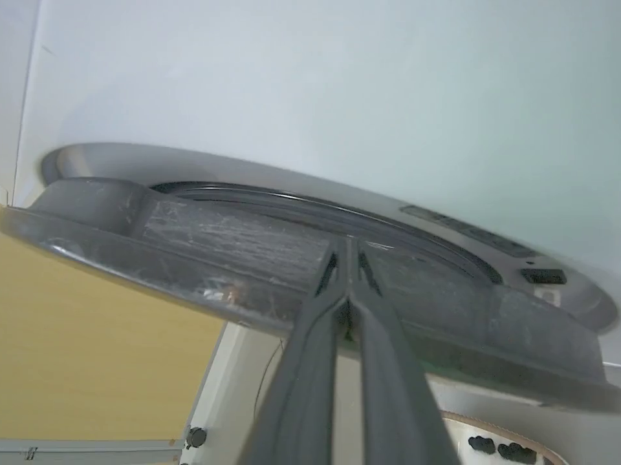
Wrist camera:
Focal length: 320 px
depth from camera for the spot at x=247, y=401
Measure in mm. 1097 mm
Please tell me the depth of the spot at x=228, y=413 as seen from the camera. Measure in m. 1.16 m
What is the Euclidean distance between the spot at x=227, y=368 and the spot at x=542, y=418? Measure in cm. 107 cm
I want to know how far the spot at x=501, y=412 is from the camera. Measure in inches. 19 in
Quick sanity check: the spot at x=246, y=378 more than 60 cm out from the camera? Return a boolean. True
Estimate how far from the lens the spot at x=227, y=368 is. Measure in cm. 126 cm
